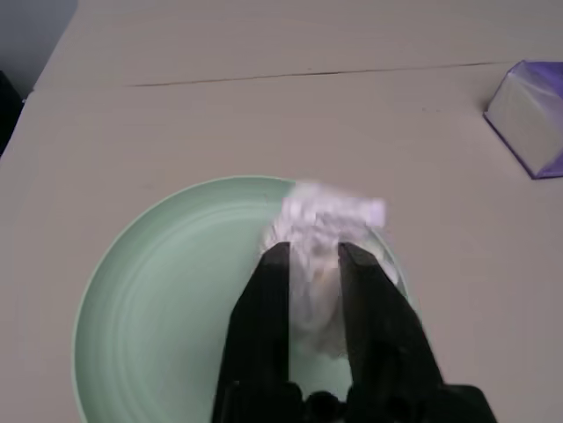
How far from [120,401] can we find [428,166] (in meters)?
0.29

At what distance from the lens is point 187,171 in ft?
1.02

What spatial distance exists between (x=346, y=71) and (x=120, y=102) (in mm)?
258

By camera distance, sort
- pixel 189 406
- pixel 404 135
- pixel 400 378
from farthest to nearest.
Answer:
pixel 404 135 → pixel 189 406 → pixel 400 378

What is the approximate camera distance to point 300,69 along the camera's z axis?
0.41m

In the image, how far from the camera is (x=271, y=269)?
0.10 metres

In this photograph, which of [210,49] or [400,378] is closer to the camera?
[400,378]

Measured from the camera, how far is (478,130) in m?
0.34

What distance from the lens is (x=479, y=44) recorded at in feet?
1.46

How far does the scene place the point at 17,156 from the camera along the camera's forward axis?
1.056ft

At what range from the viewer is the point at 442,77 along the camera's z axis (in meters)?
0.40

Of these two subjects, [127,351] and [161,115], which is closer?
[127,351]

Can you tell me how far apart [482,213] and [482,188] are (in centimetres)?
2.9

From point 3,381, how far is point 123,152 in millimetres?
198

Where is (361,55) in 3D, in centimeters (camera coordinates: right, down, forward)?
(9.9, -19.8, 42.9)

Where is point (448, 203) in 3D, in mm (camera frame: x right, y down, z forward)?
(139, -9, 289)

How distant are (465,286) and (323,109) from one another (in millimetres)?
219

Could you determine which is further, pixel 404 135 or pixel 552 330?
pixel 404 135

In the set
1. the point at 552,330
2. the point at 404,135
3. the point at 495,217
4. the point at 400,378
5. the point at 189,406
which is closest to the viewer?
the point at 400,378

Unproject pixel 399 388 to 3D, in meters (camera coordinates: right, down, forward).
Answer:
(0.022, 0.033, 0.065)

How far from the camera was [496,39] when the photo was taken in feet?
1.49

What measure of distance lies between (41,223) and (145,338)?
14.7 cm

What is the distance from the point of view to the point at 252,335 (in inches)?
3.06
